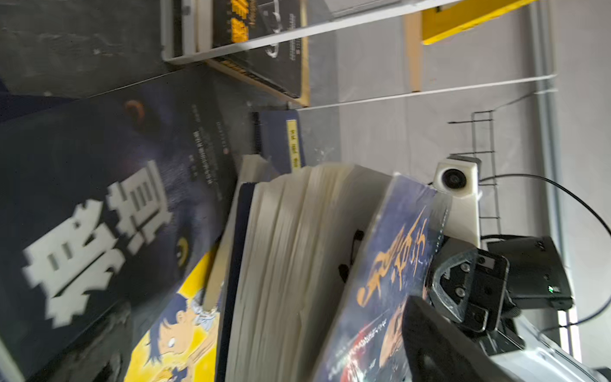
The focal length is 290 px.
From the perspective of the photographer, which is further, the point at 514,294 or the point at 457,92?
the point at 457,92

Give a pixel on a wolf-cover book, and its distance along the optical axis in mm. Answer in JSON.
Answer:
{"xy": [80, 220], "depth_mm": 143}

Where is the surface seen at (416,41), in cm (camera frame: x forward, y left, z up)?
(23.8, -8.9, 11.5)

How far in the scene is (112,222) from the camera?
16.4 cm

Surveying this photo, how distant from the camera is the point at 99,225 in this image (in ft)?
0.509

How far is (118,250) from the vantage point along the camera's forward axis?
0.168 metres

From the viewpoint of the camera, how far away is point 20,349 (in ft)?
0.395

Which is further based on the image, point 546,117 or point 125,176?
point 546,117

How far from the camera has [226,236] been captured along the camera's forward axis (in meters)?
0.287

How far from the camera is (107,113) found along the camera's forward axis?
0.157 m

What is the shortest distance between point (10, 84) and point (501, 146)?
2.994ft

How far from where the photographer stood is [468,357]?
0.080 m

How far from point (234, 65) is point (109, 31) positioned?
108 millimetres

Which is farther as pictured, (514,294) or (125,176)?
(514,294)

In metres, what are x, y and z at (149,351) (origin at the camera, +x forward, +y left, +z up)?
(0.219, 0.117, -0.110)

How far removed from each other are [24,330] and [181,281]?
0.352 feet

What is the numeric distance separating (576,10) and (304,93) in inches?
27.83

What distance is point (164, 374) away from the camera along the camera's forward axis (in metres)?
0.233

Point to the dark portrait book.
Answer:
(286, 287)
